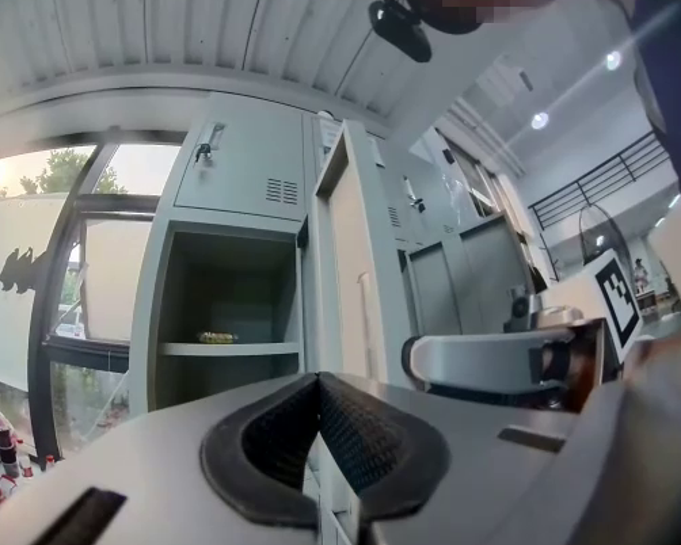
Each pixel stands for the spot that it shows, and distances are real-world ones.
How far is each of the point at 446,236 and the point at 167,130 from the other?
1.829 metres

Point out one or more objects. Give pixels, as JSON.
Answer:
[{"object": "door", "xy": [354, 277]}]

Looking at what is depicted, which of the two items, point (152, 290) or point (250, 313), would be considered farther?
point (250, 313)

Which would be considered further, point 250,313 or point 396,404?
point 250,313

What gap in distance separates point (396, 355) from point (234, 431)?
3.73 inches

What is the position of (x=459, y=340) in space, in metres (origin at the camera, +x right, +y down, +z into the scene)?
(0.063, 0.035, 0.098)

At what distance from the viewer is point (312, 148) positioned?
501 millimetres

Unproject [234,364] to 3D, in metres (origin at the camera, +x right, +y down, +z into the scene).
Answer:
(-0.349, 0.307, 0.589)

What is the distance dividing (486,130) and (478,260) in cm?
534.8

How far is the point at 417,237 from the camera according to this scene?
57.0 centimetres

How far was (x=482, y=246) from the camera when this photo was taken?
392mm

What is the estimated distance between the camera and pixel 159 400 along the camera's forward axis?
0.728ft

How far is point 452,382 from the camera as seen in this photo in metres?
0.094

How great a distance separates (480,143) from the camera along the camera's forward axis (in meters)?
3.845

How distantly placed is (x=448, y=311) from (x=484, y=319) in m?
0.082

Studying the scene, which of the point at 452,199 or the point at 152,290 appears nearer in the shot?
the point at 152,290

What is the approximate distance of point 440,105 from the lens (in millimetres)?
1215

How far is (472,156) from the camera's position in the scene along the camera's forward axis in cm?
418.4
